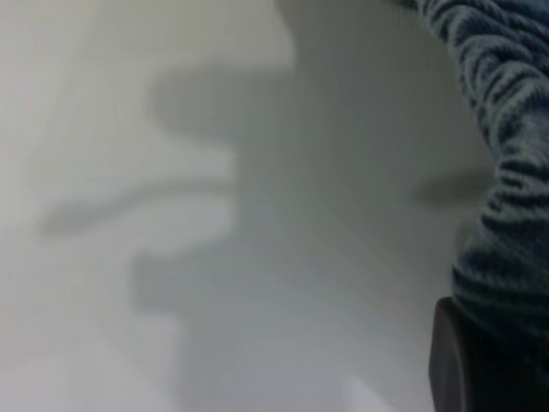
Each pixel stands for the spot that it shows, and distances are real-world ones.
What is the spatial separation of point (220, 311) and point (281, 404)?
46 millimetres

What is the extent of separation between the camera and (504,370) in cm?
9.8

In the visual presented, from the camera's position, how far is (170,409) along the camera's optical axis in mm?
234

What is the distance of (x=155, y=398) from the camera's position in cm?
23.4

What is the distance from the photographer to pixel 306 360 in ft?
0.78

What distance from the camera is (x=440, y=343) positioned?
0.12 meters

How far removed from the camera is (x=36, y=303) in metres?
0.23

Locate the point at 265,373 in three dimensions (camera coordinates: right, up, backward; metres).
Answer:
(-0.004, -0.068, -0.237)

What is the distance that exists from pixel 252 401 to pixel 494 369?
15.5cm

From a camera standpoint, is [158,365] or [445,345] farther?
[158,365]

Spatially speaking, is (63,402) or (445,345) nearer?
(445,345)

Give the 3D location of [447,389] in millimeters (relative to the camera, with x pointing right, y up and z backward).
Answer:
(34, -36, -115)

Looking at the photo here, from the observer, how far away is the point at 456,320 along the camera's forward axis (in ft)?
0.38

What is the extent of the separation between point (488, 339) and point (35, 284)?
176 mm

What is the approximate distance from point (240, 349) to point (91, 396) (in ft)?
0.20

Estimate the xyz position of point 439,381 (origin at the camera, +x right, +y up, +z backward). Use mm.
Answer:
(35, -37, -122)

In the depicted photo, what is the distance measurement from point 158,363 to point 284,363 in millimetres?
50

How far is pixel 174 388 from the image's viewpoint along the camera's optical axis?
234 millimetres

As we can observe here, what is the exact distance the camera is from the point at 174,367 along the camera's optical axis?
23.4 cm
